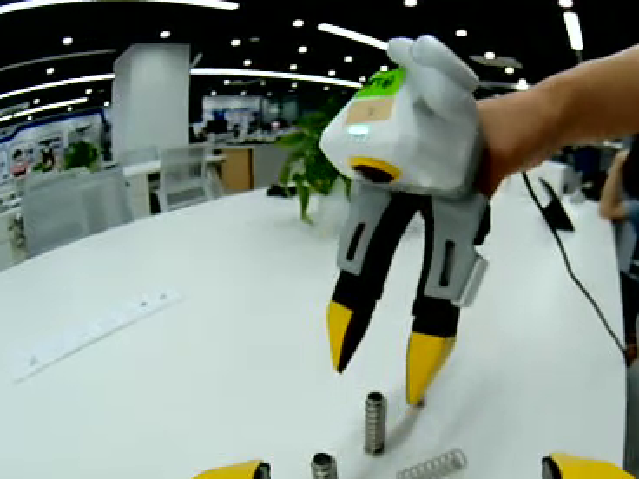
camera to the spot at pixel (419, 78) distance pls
15.2 cm
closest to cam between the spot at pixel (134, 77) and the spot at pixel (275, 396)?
The spot at pixel (275, 396)
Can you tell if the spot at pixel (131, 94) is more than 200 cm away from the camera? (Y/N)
Y
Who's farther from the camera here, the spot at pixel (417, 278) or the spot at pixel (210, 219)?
The spot at pixel (210, 219)
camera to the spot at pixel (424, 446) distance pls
24.8 cm
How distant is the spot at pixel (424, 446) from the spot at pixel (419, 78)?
25.9 cm
